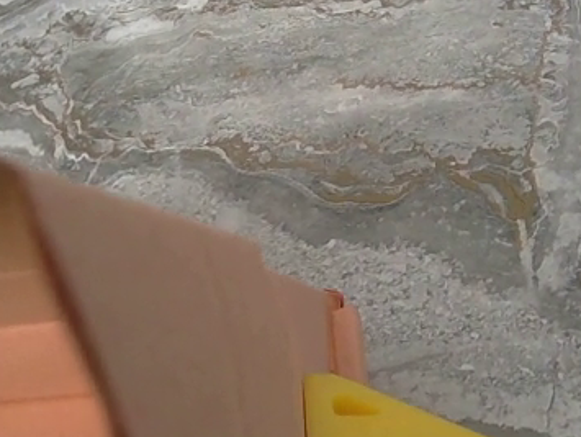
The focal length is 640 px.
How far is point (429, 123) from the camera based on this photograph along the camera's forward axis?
0.223 metres

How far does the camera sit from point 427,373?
17.9 centimetres

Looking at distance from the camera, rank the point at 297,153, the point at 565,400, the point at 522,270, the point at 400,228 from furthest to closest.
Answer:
the point at 297,153 → the point at 400,228 → the point at 522,270 → the point at 565,400

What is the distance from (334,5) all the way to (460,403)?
0.176 metres

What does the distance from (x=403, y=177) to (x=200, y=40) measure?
0.423 ft

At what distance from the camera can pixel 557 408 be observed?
0.538 ft

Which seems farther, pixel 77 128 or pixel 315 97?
pixel 77 128

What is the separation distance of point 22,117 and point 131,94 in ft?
0.196

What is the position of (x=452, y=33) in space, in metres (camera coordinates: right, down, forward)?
(0.063, -0.072, 0.243)

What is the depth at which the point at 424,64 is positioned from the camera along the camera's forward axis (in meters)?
0.239

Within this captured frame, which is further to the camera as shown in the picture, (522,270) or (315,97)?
(315,97)

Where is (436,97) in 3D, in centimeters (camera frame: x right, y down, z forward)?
(5.3, -4.4, 22.9)

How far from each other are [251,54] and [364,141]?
7.6 cm

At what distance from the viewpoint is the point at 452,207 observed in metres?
0.203

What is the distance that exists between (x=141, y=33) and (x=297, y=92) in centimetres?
10.2

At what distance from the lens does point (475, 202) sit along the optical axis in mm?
202

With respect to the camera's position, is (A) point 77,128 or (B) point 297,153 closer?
(B) point 297,153

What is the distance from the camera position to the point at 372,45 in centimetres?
25.3

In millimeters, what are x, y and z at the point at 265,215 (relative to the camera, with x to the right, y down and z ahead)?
(-9, -1, 225)

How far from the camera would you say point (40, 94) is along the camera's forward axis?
0.308 meters

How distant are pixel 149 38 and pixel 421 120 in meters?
0.148

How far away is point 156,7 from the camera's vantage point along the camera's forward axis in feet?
1.038

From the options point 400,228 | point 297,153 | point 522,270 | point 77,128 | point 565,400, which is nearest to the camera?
point 565,400
